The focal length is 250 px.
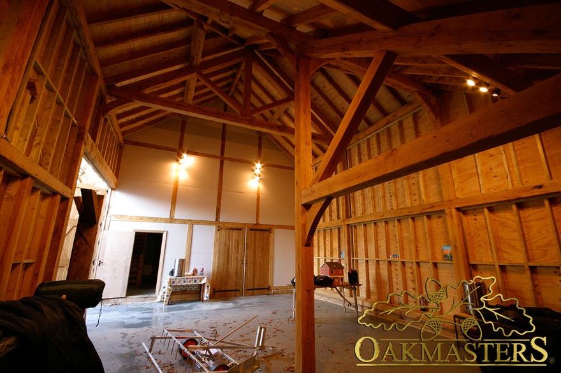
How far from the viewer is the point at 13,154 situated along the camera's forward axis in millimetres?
2355

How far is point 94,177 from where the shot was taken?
23.2 feet

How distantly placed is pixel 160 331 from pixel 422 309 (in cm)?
491

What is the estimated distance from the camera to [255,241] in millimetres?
9180

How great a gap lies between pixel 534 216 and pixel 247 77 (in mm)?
6342

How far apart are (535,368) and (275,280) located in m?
7.75

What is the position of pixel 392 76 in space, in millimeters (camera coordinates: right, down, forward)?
(2028, -1993, 4453)

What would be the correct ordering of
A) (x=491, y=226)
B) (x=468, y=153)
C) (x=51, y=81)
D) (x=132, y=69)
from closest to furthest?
(x=468, y=153) < (x=51, y=81) < (x=491, y=226) < (x=132, y=69)

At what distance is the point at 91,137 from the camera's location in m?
4.94

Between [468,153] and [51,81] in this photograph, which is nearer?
[468,153]

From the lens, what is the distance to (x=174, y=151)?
8.64 meters

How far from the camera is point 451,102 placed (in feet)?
15.9

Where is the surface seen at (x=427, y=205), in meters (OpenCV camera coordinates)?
(2.95, 0.38, 4.93)

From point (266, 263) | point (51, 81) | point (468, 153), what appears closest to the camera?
point (468, 153)

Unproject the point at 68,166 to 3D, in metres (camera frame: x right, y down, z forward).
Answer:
(-3.43, -0.32, 3.97)

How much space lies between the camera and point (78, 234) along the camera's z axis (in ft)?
9.39

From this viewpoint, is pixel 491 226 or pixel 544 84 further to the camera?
pixel 491 226

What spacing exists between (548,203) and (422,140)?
320 centimetres

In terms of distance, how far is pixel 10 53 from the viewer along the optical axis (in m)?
2.20

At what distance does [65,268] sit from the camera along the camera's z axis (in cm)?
538

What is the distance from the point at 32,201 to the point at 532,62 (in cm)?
618

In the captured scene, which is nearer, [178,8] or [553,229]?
[553,229]

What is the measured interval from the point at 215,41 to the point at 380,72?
5410 millimetres
